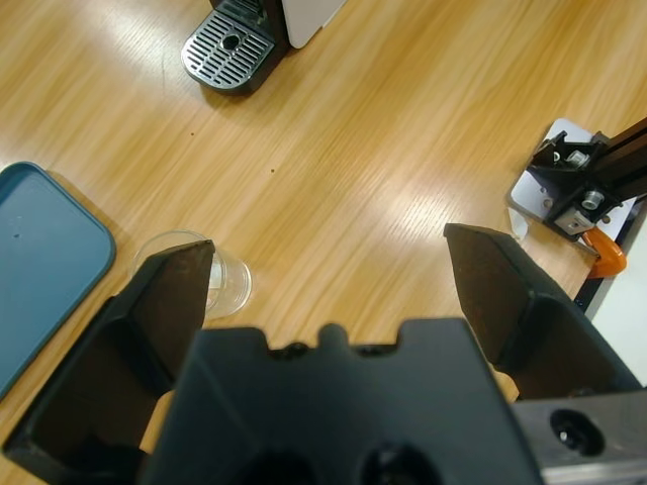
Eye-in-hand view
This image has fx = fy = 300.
| distance camera to pixel 333,139 | 32 centimetres |
| distance camera to pixel 15,326 | 30 centimetres |
| distance camera to pixel 435,198 | 31 centimetres |
| distance camera to pixel 148,157 | 32 centimetres |
| distance camera to pixel 260,207 | 31 centimetres |
